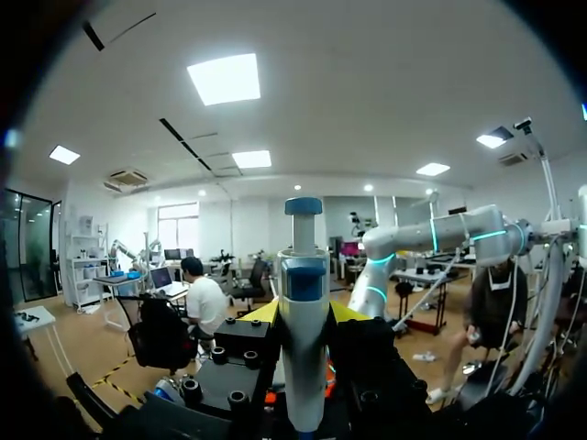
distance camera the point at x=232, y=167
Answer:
About 3.310 metres
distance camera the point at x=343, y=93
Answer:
About 1.581 metres
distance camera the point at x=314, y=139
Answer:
About 2.586 metres
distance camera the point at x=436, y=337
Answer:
About 1.646 metres
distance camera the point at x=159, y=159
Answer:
About 2.394 metres
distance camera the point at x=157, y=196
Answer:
About 3.883 metres
